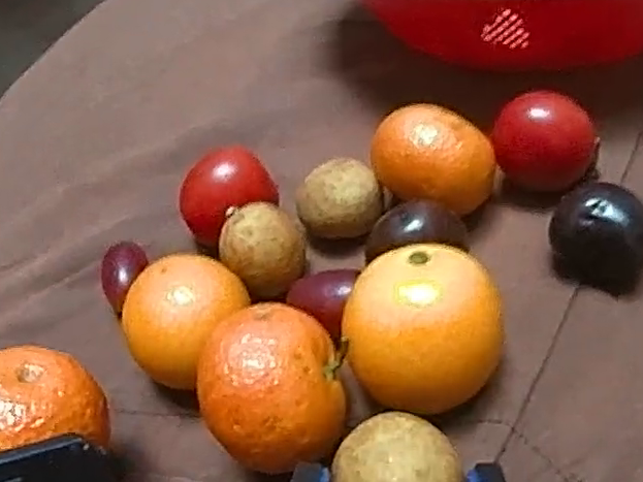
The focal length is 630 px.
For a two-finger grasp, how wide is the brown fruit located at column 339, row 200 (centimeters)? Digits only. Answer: 2.6
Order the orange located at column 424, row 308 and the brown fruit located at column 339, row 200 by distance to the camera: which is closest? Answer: orange
